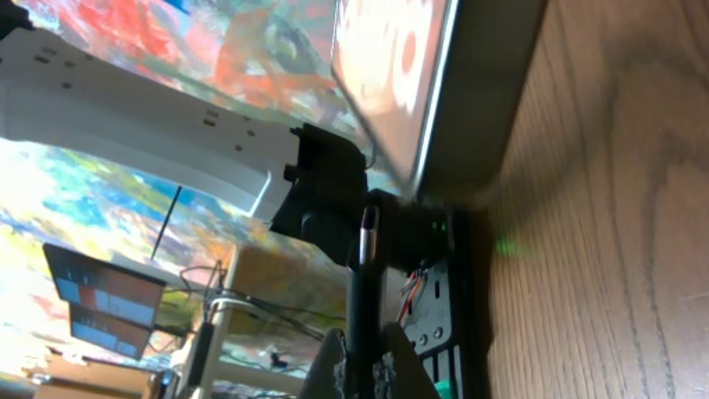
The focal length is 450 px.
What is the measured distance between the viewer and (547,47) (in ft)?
1.23

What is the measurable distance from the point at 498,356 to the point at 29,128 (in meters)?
0.34

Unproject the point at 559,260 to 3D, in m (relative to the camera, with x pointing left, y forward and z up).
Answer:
(-0.133, 0.294, -0.040)

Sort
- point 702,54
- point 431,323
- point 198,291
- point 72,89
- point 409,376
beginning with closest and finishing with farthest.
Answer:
point 409,376 < point 702,54 < point 72,89 < point 431,323 < point 198,291

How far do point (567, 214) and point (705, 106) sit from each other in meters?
0.10

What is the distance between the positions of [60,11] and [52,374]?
2.90m

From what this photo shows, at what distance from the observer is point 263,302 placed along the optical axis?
1.52 meters

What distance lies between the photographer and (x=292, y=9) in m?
0.83

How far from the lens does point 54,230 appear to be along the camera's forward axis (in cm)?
156.8

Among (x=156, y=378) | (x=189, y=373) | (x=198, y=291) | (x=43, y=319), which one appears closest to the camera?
(x=189, y=373)

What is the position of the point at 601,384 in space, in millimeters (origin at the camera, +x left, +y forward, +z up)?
(-133, 243, -100)

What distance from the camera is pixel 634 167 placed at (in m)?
0.26

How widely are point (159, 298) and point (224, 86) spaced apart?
0.92 meters

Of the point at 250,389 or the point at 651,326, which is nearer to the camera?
the point at 651,326

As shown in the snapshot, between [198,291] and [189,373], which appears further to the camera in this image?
[198,291]

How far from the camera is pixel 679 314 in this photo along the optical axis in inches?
8.55

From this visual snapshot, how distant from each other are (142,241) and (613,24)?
1570 millimetres

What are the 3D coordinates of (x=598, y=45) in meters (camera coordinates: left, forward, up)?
(-0.175, 0.322, 0.111)

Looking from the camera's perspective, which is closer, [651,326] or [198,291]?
[651,326]

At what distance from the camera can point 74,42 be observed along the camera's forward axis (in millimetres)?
940

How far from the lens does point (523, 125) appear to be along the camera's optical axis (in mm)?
371

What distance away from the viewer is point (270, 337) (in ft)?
5.43

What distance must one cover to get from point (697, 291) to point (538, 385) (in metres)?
0.11
